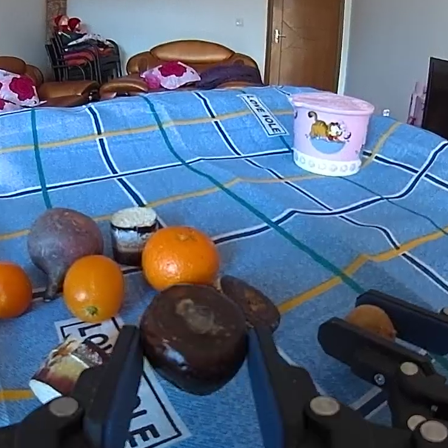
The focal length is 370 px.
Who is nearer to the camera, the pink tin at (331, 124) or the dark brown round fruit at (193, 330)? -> The dark brown round fruit
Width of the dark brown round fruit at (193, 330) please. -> 3.5 cm
